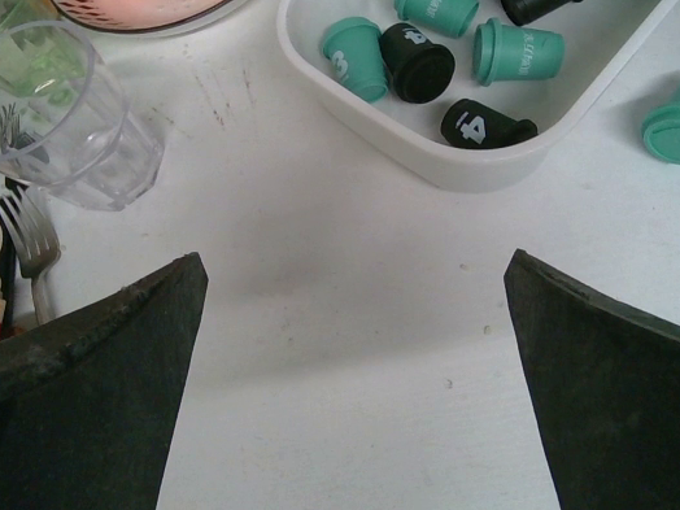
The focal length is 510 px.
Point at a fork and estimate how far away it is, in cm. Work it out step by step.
Position in the image: (33, 235)
Opposite edges: (18, 260), (59, 245)
Size in the image = sqrt((59 - 18)^2 + (260 - 245)^2) = 44 px
Physical size: about 2.7 cm
Distance from the camera = focal length * physical size / size in the image = 510 * 2.7 / 44 = 31.3 cm
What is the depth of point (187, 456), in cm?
24.9
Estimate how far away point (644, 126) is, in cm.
25.1
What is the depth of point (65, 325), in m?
0.094
